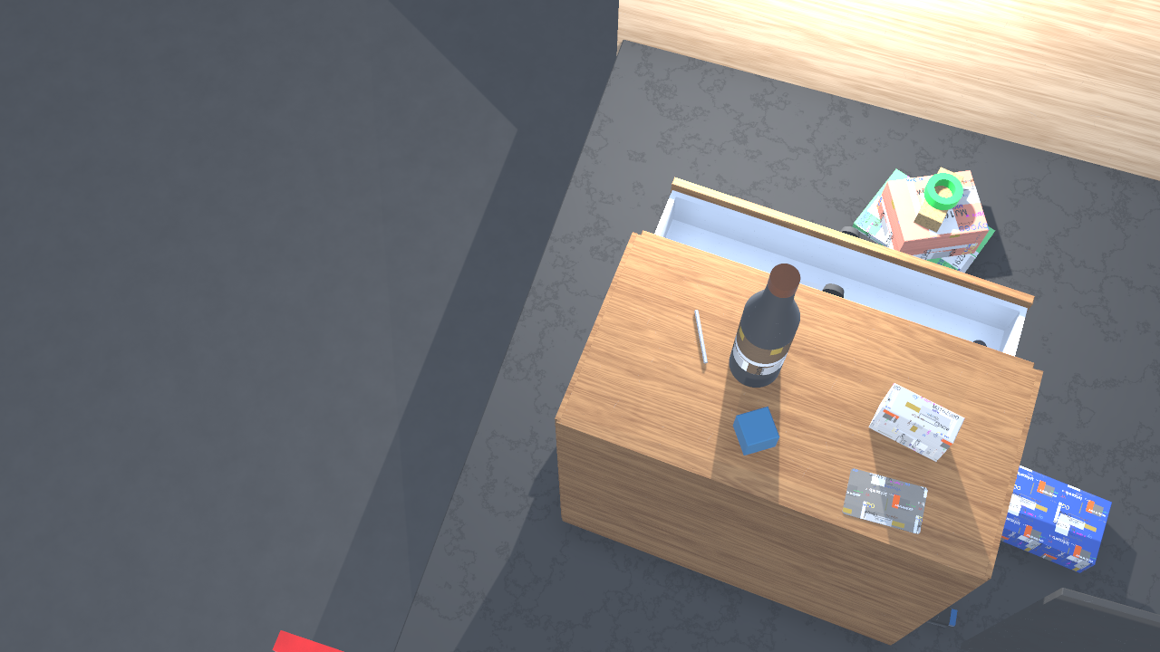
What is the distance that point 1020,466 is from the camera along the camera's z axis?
1.765m

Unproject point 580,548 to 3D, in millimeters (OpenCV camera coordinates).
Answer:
(1, 324, 1778)

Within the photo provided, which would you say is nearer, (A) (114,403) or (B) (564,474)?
(B) (564,474)

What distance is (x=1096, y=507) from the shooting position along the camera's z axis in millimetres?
1741

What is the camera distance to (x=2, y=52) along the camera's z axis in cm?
294.6

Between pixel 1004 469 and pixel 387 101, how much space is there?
191.8 cm

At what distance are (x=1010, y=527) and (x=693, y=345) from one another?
62.8 centimetres

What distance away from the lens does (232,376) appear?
2612 mm

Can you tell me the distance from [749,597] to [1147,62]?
975mm

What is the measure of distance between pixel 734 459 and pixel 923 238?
682 millimetres

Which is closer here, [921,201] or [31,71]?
[921,201]

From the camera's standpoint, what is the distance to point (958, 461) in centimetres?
136.2

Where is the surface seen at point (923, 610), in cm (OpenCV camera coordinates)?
(42.3, 35.2, 150.5)

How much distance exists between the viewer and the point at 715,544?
1.593 metres

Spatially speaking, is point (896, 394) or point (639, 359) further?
point (639, 359)

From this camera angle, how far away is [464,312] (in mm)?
2670

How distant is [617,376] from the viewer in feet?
4.606

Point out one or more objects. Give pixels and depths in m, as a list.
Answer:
- bottle [767, 330]: 1.260 m
